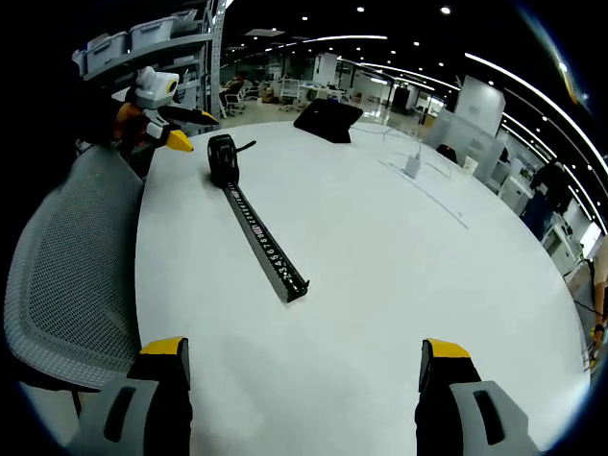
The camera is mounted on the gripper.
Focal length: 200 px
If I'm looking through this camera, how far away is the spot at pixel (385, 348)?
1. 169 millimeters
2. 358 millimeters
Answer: 1
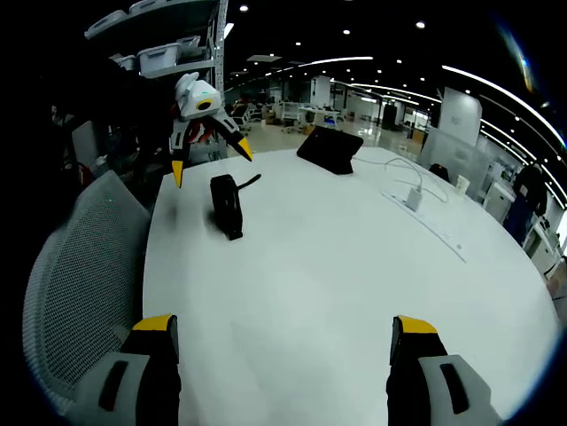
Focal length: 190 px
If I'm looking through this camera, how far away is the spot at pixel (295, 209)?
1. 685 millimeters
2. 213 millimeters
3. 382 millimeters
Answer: 3
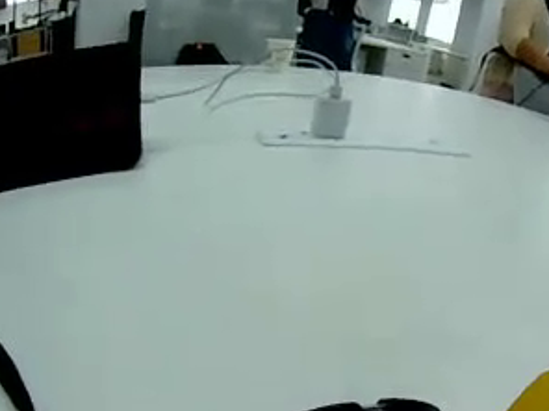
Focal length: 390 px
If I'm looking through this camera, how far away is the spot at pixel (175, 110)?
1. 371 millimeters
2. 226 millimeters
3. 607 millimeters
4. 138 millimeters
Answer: 3
